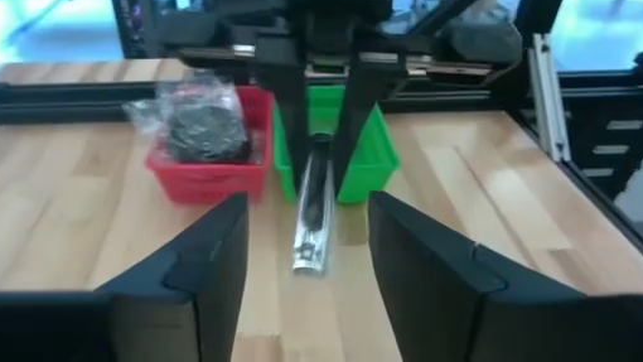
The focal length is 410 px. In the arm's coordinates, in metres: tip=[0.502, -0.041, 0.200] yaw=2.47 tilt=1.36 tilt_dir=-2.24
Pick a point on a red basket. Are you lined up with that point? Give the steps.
Red basket: pixel (197, 184)
Where the gripper would land if lowered straight down: below the image
Offset right in the image ≈ -0.091 m
Offset up in the image ≈ 0.220 m
Image right, in the arm's axes = (cos(yaw), sin(yaw)) = (cos(2.47), sin(2.47)) = (-0.783, 0.622)
Image up, in the arm's axes = (-sin(yaw), cos(yaw)) = (-0.622, -0.783)
Move = offset right × image right + offset up × image up = -0.091 × (-0.783, 0.622) + 0.220 × (-0.622, -0.783) = (-0.066, -0.229) m
Goal = tip + move = (0.502, -0.041) + (-0.066, -0.229) = (0.436, -0.270) m
Distance to move = √((-0.066)² + (-0.229)²) = 0.238 m
Lined up (within 0.02 m)? 0.238 ≥ 0.02, so no
